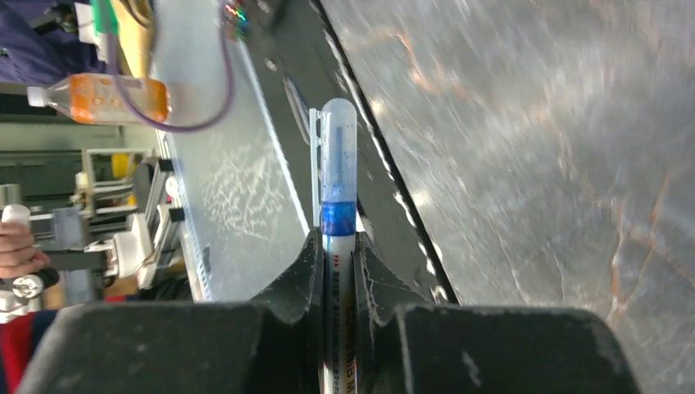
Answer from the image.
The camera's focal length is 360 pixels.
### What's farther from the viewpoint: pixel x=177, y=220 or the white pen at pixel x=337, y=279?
Looks like pixel x=177, y=220.

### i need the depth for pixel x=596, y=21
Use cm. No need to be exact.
Around 14 cm.

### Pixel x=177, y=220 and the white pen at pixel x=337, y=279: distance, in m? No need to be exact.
About 0.64 m, straight-line.

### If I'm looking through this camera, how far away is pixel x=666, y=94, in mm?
Maybe 130 mm.

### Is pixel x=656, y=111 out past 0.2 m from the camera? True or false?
false

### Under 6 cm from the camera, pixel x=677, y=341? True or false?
false

